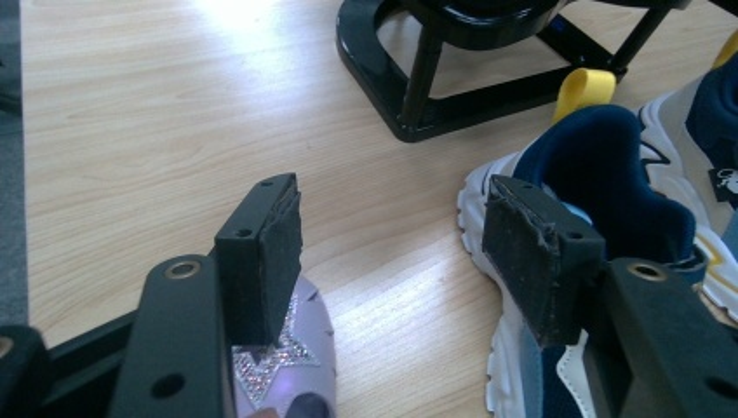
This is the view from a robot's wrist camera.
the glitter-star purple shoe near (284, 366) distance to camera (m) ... 0.154
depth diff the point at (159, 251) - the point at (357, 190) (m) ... -0.043
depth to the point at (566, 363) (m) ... 0.160
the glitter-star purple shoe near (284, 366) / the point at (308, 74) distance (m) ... 0.261
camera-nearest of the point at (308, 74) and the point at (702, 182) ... point at (702, 182)
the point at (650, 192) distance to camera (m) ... 0.191
